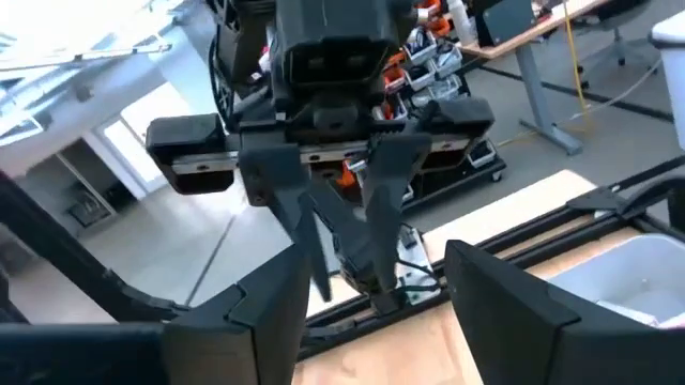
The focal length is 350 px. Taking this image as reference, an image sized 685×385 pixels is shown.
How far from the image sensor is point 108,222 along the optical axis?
15.845 ft

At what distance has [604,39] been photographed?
2820 millimetres

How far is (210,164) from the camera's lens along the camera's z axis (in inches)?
7.34

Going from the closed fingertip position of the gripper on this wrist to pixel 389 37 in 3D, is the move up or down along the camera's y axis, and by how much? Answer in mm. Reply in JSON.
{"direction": "up", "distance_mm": 85}

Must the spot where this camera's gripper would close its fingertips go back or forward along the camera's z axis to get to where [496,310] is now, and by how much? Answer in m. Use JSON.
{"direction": "back", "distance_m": 0.033}

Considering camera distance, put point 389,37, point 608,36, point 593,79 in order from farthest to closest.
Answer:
point 608,36
point 593,79
point 389,37

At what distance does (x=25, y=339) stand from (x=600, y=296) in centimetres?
49.7

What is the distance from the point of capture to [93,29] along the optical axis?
3.931 m

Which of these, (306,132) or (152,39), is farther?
(152,39)

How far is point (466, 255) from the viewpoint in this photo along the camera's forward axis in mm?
92

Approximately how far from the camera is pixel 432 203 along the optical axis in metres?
2.261

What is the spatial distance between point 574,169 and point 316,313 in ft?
5.974

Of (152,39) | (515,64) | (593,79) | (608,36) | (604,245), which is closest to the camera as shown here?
(604,245)

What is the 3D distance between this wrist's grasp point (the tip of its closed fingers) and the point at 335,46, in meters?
0.090

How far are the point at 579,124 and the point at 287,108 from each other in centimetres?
255.5

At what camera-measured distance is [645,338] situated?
0.043m

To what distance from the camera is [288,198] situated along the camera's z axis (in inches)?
6.71

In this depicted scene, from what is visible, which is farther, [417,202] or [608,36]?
[608,36]

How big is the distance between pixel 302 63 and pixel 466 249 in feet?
0.351

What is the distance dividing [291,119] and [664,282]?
17.24 inches

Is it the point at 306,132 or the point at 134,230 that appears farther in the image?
the point at 134,230

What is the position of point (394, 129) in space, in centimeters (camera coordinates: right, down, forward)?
(2.9, -3.6, 19.5)

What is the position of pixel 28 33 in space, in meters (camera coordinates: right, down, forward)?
(-3.194, -1.632, 3.489)

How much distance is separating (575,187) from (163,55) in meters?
5.052

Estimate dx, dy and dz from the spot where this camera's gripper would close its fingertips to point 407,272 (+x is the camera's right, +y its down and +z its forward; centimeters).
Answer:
(9.6, 11.1, 47.0)

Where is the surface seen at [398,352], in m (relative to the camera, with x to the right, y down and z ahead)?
(0.081, 0.231, 0.505)

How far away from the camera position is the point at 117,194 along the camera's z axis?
15.504 feet
